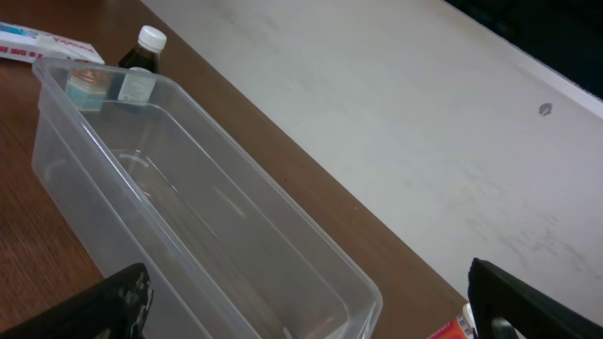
the container seen at (171, 202) lateral offset relative to the gripper (cm; positive means left): +14.2
the container seen at (171, 202) forward distance from tips along the gripper's axis (cm): 21.7
